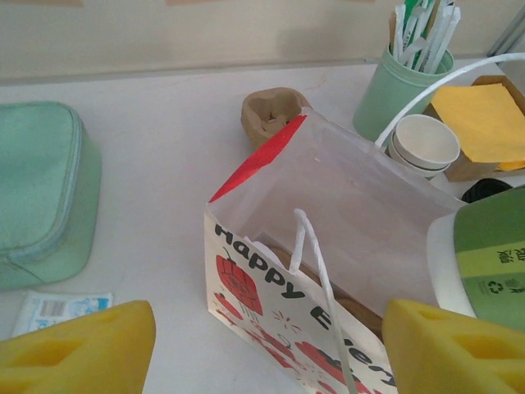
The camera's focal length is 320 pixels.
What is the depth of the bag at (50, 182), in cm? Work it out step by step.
Actual size ≈ 23.9 cm
Opposite edges: (50, 103), (50, 281)
Size in the image = 281 − 103 = 178 px
Distance = focal length × actual size / size in the image = 320 × 23.9 / 178 = 43.0 cm
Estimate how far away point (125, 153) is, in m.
0.519
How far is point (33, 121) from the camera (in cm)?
42.1
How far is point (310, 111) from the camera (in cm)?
24.0
